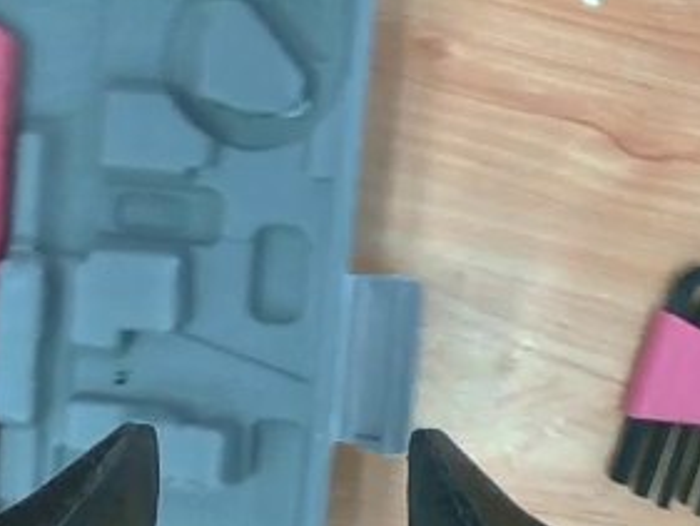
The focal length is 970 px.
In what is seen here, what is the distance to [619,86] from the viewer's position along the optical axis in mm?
255

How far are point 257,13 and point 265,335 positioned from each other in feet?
0.261

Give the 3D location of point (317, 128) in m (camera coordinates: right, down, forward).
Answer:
(-0.008, -0.033, 0.240)

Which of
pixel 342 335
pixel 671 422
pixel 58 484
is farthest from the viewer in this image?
pixel 671 422

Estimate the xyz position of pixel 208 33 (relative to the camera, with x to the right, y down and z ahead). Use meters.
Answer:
(-0.035, -0.056, 0.242)

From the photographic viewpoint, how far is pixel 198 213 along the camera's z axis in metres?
0.247

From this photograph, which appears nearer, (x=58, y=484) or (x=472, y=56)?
(x=58, y=484)

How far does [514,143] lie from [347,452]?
92mm

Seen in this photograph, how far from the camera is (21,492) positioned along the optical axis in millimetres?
246

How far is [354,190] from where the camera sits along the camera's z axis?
0.231 meters

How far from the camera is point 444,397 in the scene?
256 millimetres

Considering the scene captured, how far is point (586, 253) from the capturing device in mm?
255

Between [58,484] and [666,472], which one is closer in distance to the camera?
[58,484]

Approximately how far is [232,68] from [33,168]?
0.056 m

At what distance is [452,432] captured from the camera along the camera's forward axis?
0.256m

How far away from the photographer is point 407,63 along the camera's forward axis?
25.5 cm

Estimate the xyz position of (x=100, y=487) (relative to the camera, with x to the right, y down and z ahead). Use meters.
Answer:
(-0.030, 0.027, 0.113)

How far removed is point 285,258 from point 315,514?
0.212ft

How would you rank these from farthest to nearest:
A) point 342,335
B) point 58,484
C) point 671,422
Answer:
point 671,422 > point 342,335 > point 58,484

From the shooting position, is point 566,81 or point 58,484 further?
point 566,81

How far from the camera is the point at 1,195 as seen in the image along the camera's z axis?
24.2 centimetres

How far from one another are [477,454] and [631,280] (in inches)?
2.40

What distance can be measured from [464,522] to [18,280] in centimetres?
16.7
